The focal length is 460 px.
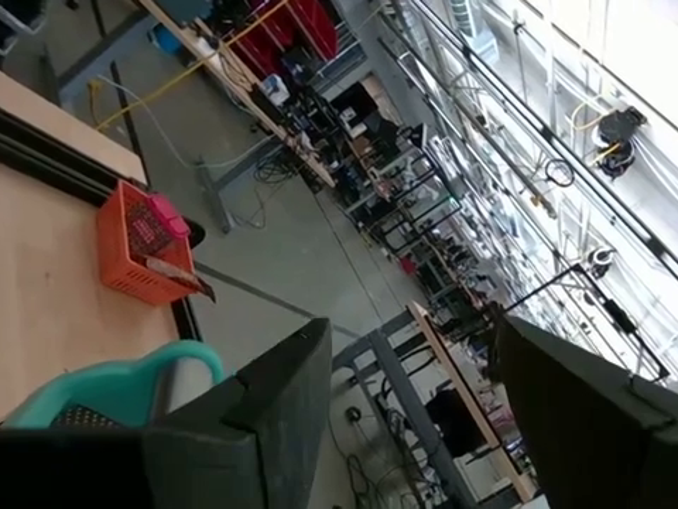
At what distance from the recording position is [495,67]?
497.9 centimetres

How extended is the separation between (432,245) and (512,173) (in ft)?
3.982

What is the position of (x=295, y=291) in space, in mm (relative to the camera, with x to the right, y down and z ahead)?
(-328, 292, 3597)

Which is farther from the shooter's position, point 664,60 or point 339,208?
point 339,208

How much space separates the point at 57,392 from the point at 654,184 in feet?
15.353

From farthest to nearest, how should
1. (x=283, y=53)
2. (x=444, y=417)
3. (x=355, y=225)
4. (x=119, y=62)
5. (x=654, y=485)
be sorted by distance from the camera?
(x=355, y=225), (x=283, y=53), (x=119, y=62), (x=444, y=417), (x=654, y=485)

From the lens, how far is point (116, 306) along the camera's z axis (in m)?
0.556

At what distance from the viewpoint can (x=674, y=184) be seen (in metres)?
3.610

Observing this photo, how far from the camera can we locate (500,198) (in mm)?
5098

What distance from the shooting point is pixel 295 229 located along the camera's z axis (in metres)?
4.553

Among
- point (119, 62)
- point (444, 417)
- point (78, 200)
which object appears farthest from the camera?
point (119, 62)

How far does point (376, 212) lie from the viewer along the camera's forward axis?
5.432 m

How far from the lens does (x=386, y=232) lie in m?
5.376

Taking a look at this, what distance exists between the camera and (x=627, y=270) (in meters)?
4.452

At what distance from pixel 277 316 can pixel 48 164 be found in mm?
2551

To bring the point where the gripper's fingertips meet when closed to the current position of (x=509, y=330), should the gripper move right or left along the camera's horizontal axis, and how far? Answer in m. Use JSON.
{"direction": "right", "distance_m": 0.020}

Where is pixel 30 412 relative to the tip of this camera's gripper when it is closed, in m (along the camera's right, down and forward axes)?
(-0.143, 0.045, 0.084)

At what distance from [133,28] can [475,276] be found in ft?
13.297

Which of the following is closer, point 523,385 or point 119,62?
point 523,385

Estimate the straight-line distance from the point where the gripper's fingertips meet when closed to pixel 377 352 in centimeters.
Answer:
278.9

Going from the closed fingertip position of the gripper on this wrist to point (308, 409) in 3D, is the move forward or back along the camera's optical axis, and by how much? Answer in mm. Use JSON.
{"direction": "back", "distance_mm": 26}

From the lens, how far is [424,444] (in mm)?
2513

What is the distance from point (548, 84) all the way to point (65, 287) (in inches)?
196.05

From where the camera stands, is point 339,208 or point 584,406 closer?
point 584,406

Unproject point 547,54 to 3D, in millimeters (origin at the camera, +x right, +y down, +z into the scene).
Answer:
(2019, -1936, 4281)

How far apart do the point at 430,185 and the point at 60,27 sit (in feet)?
12.320

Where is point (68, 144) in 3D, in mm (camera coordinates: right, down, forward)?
(-371, -151, 651)
